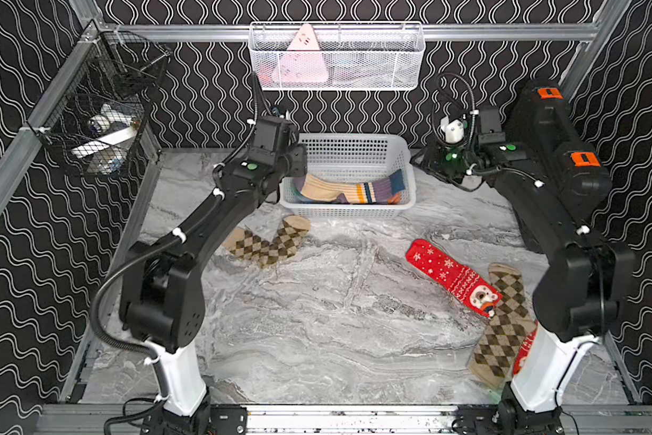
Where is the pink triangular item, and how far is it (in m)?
(304, 61), 0.878 m
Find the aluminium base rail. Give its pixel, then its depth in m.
(291, 428), 0.772 m
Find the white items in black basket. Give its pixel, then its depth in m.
(107, 148), 0.744 m
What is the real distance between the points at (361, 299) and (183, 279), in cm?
54.7
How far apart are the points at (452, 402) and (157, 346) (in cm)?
59.0
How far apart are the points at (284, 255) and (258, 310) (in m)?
0.144
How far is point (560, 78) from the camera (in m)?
1.069
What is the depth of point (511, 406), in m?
0.675
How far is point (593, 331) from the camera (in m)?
0.540
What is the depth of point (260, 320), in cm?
89.9
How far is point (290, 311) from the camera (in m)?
0.914
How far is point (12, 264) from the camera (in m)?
0.700
